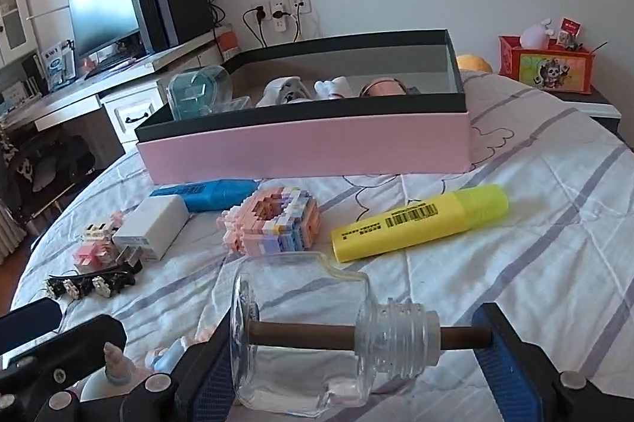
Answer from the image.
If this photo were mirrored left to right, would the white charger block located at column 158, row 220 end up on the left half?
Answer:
no
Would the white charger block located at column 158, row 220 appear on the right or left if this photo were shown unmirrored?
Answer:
left
